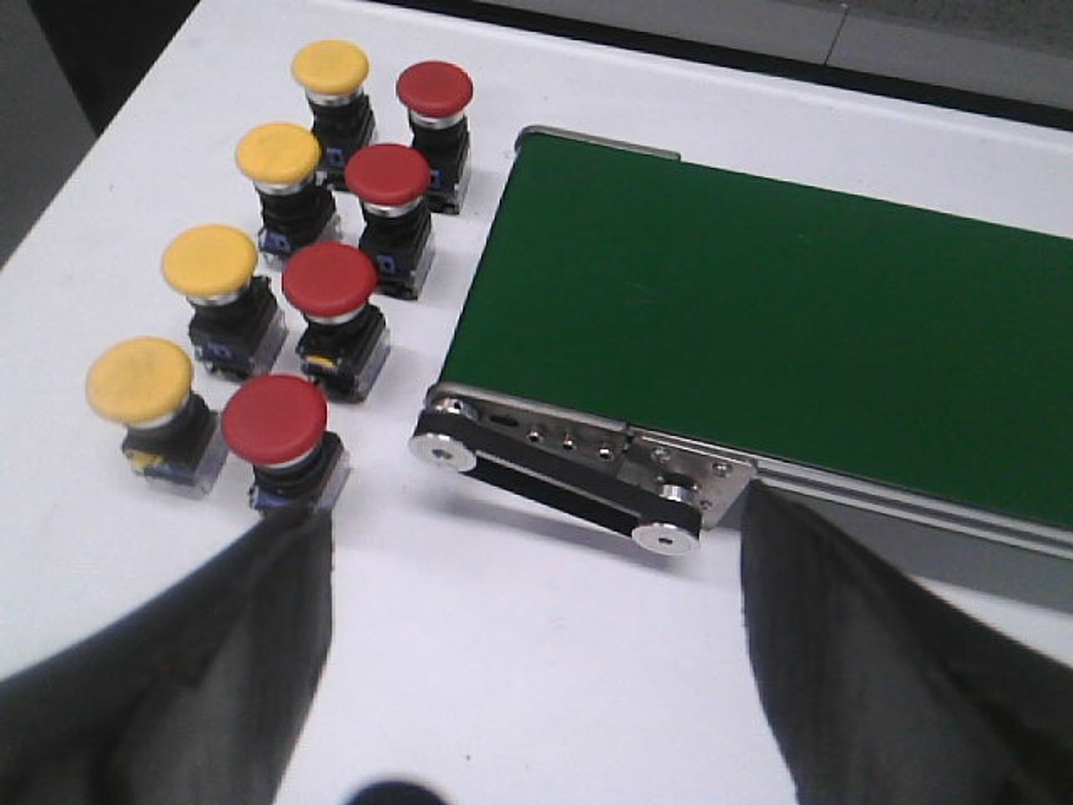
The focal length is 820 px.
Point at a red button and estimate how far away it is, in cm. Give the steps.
Position in the image: (277, 415)
Endpoints: (222, 419), (326, 419)
Size in pixels = 326 - 222 = 104 px
Real size ≈ 3.8 cm
Depth = focal length * real size / size in pixels = 820 * 3.8 / 104 = 30.0 cm
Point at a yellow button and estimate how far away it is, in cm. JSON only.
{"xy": [139, 381], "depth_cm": 31.4}
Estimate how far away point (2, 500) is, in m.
0.36
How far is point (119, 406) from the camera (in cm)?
30.8
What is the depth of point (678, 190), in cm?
39.2
